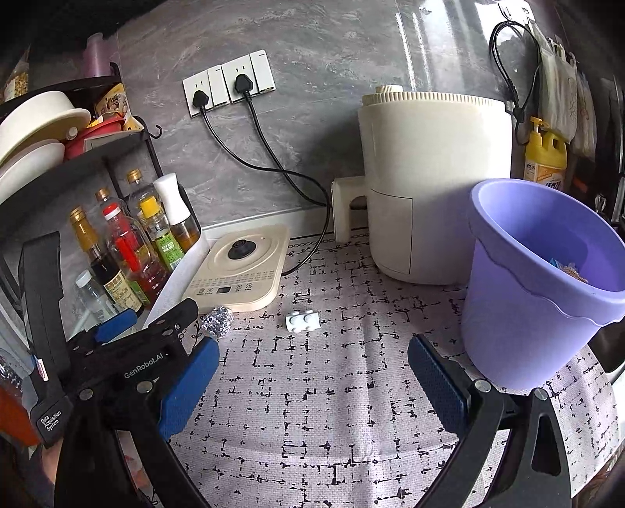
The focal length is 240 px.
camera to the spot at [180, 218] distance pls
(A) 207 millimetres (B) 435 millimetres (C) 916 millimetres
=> B
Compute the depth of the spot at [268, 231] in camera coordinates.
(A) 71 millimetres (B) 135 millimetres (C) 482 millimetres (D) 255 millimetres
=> C
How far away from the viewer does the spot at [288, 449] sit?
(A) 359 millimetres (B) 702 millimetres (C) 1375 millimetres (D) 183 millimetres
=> D
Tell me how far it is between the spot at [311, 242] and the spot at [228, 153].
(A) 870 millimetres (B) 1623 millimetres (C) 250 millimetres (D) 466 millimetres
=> C
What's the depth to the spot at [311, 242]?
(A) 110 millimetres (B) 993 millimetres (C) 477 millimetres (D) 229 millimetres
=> C
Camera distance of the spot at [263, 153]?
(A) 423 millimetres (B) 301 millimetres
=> A
